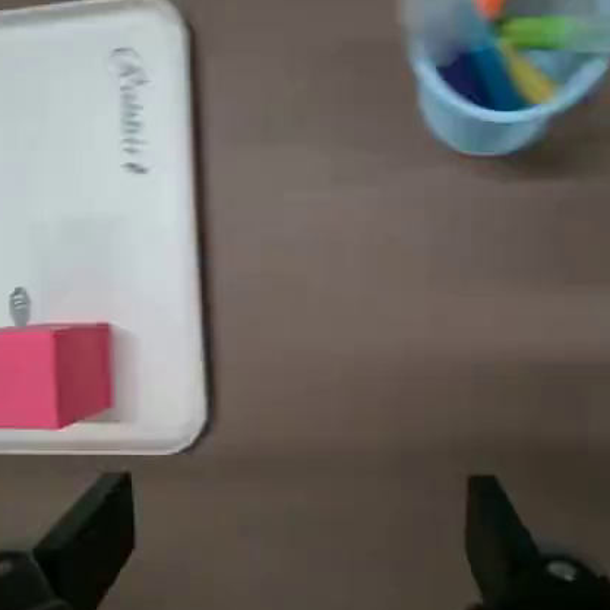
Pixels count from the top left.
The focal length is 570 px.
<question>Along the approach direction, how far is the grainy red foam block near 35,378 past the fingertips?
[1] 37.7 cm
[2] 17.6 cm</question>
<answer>[2] 17.6 cm</answer>
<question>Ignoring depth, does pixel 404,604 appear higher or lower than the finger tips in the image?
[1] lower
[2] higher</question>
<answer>[1] lower</answer>
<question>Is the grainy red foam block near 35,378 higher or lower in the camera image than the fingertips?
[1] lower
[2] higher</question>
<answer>[2] higher</answer>
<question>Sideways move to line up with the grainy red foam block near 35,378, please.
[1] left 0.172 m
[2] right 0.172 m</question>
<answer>[1] left 0.172 m</answer>
